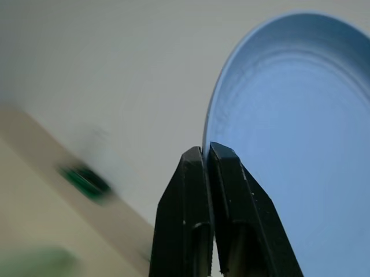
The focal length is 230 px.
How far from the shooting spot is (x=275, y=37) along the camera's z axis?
0.126 m

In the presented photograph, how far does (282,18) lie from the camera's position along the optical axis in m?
0.123

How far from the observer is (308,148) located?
13.5 centimetres

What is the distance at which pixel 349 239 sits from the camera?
135 millimetres

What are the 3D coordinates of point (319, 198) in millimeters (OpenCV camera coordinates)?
(81, 35, 132)

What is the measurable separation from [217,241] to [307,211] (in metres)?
0.084

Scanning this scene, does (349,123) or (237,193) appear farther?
(349,123)

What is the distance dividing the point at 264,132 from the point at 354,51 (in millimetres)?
90

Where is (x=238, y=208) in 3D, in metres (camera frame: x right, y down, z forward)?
(0.016, 0.020, 0.063)

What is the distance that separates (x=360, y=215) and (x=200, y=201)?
0.133 meters

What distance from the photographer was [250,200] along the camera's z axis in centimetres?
6.5

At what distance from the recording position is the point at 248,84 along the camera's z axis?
0.407 feet

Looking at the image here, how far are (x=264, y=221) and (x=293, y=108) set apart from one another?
0.097 m

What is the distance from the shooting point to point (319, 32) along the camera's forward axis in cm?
13.9

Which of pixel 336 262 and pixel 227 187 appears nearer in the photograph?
pixel 227 187

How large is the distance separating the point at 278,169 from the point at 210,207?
0.075 m

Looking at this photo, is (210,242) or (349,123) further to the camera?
(349,123)

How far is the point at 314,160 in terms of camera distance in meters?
0.135

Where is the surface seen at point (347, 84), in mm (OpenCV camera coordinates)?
(113, -36, 153)

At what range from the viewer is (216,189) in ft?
0.238
